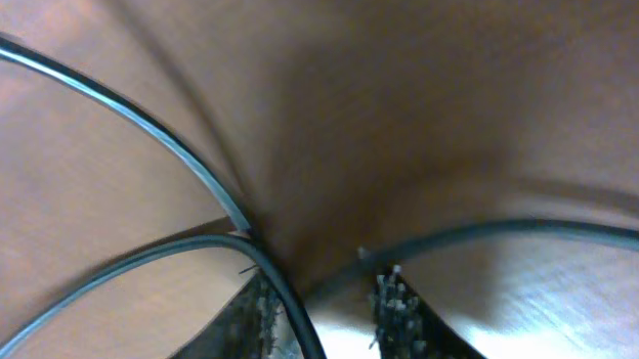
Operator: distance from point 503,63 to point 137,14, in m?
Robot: 0.112 m.
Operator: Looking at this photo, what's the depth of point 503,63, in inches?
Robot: 3.2 in.
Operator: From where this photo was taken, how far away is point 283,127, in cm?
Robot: 9.9 cm.
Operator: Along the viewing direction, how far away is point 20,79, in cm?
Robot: 12.7 cm.
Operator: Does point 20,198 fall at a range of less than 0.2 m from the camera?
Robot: Yes.
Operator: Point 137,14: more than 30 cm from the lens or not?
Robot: No.
